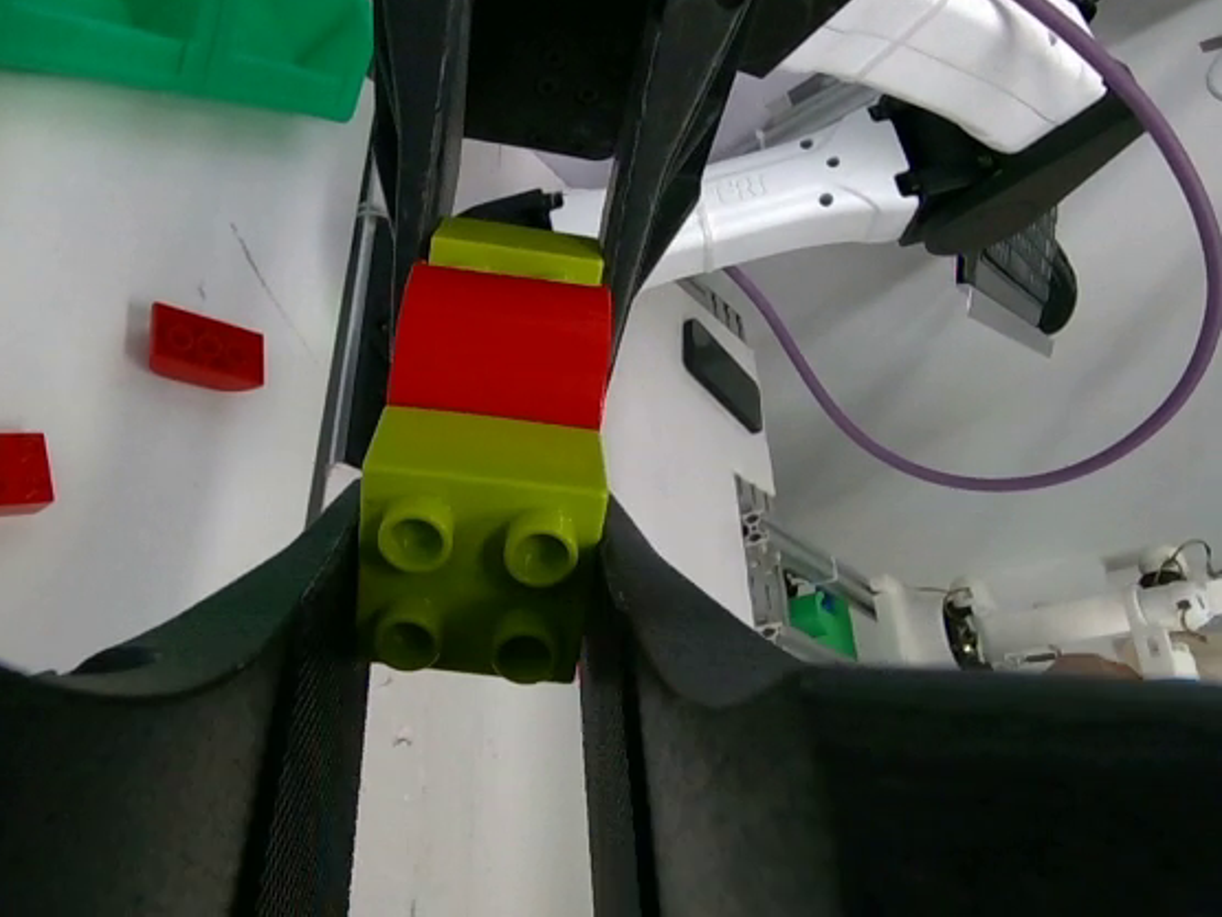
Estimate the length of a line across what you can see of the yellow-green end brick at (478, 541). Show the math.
Real span ~ 3.5 cm
Edge pixels: (465, 672), (492, 418)
Span in pixels = sqrt((492 - 465)**2 + (672 - 418)**2) = 255 px
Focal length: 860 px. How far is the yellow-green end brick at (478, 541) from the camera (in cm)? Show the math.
Depth = focal length * real span / span in pixels = 860 * 3.5 / 255 = 11.8 cm
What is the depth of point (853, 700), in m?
0.03
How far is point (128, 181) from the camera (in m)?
0.47
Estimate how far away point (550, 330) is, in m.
0.12
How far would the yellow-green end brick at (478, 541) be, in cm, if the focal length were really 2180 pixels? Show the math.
Depth = focal length * real span / span in pixels = 2180 * 3.5 / 255 = 29.9 cm
